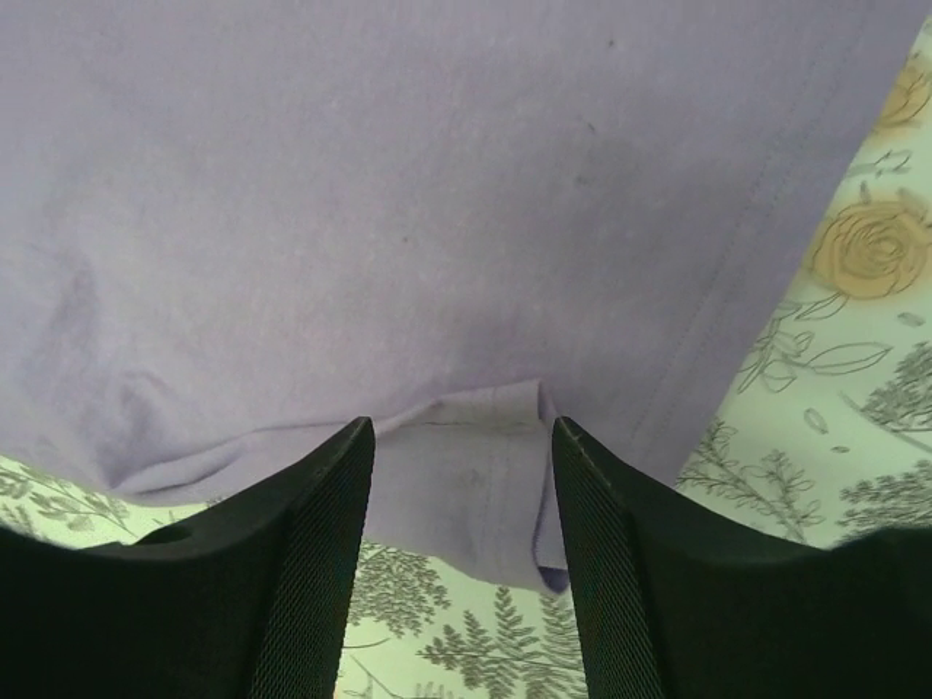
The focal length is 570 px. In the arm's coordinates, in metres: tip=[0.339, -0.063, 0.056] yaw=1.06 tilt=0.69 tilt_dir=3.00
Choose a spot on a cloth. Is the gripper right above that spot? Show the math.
Cloth: pixel (460, 224)
Going straight down, the gripper lands at: (502, 381)
Error right in the image: about -0.014 m
Error up in the image: about 0.050 m
Image right, in the arm's axes = (cos(yaw), sin(yaw)) = (cos(1.06), sin(1.06)) = (0.489, 0.872)
Image up, in the arm's axes = (-sin(yaw), cos(yaw)) = (-0.872, 0.489)
Move = error right * image right + error up * image up = -0.014 * (0.489, 0.872) + 0.050 * (-0.872, 0.489) = (-0.050, 0.012) m
Goal = tip + move = (0.339, -0.063) + (-0.050, 0.012) = (0.289, -0.051) m
Distance to move = sqrt((-0.050)^2 + 0.012^2) = 0.051 m
Lined up (within 0.02 m)? 0.051 >= 0.02, so no
